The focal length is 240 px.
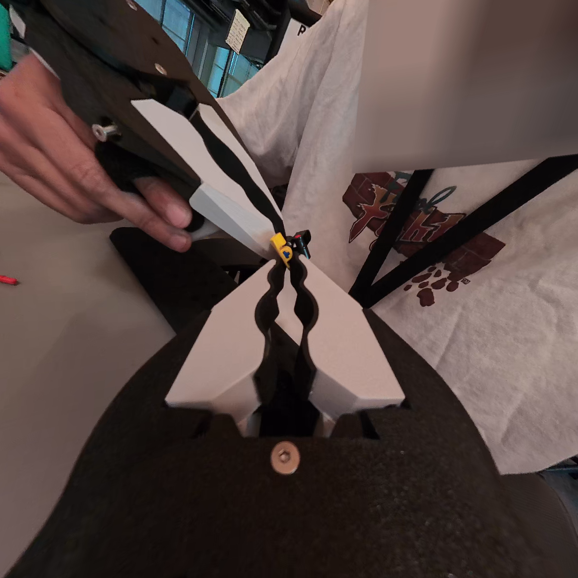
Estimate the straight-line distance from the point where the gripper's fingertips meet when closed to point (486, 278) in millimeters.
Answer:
144

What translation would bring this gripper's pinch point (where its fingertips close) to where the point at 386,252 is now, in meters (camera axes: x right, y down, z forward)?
(0.089, -0.019, 0.069)

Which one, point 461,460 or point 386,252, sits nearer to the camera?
point 461,460

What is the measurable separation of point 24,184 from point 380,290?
254 mm

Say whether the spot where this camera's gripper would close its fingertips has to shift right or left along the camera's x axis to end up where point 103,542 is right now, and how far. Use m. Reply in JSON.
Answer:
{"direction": "left", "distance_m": 0.030}

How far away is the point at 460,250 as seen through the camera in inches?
7.57

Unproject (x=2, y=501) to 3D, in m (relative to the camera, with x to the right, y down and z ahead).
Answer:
(-0.129, 0.095, 0.109)

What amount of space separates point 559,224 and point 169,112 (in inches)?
9.35

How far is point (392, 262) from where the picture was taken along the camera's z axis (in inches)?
9.07

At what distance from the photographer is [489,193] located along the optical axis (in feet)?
0.577

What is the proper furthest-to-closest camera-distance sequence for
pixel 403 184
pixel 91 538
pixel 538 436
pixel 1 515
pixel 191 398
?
pixel 403 184
pixel 538 436
pixel 1 515
pixel 191 398
pixel 91 538

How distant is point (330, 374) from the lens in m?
0.070

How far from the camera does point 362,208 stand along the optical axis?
249 mm

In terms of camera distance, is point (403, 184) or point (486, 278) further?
point (403, 184)

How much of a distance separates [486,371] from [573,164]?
140mm

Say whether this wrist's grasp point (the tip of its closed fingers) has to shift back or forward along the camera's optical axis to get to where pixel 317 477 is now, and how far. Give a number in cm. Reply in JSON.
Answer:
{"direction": "back", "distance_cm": 10.6}

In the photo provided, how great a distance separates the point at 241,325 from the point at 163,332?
167 millimetres

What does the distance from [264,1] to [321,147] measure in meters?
6.197

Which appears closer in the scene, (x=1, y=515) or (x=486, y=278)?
(x=1, y=515)

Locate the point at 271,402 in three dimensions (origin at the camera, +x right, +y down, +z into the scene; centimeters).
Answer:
(-1.3, 8.8, 18.7)

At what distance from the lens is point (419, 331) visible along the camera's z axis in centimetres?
20.3

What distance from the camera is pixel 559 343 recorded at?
0.152m

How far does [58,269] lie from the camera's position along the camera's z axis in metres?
0.227

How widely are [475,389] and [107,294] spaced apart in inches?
12.71

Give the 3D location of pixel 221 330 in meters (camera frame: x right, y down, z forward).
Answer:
(-0.024, 0.015, 0.086)

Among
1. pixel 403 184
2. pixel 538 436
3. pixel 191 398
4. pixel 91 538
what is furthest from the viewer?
pixel 403 184

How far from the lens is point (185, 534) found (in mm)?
40
